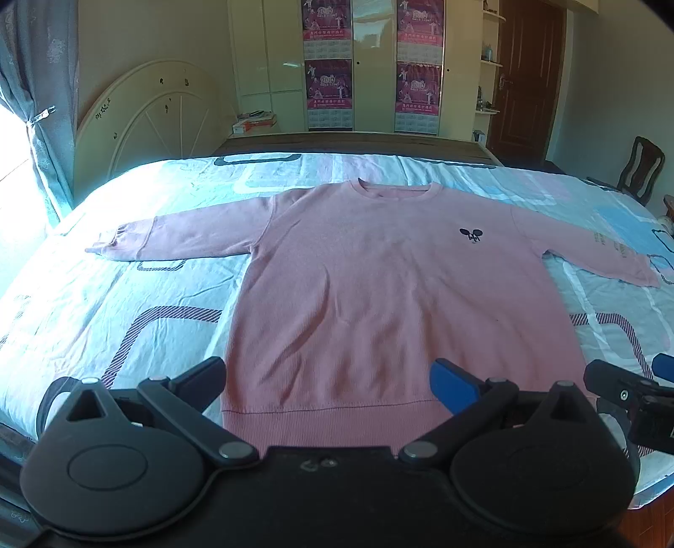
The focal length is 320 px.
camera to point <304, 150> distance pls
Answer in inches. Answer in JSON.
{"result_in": 71.7}
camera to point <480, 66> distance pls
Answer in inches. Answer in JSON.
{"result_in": 77.6}
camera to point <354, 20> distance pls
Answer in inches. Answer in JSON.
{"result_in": 71.9}
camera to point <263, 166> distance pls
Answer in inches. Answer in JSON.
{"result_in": 30.4}
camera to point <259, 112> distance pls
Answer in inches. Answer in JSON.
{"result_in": 94.6}
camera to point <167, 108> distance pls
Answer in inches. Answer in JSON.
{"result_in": 51.8}
